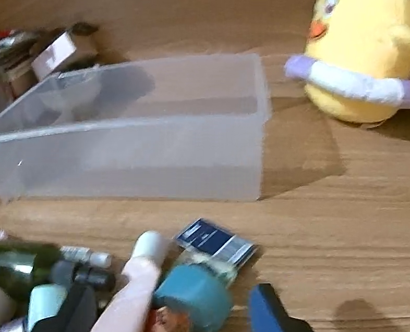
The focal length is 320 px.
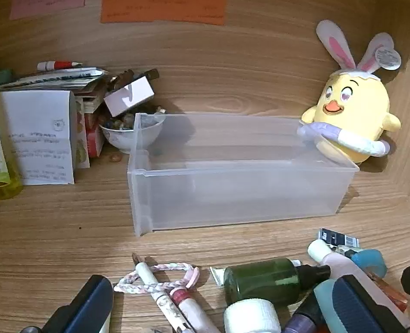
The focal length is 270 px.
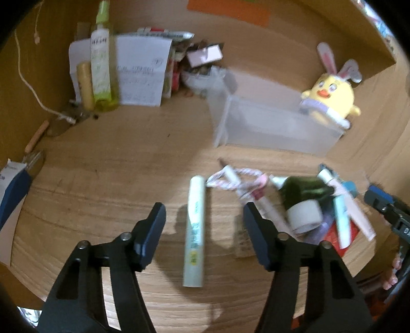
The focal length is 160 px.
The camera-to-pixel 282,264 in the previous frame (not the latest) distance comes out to twenty centimetres.
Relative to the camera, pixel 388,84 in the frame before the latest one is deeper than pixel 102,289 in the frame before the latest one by thirty-three centimetres.
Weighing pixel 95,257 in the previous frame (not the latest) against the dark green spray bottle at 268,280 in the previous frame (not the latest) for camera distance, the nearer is the dark green spray bottle at 268,280 in the previous frame (not the latest).
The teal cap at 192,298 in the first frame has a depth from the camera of fifteen centimetres.
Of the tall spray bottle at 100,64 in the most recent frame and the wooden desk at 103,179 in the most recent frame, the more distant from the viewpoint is the tall spray bottle.
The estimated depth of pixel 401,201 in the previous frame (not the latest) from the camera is thirty-six centimetres.
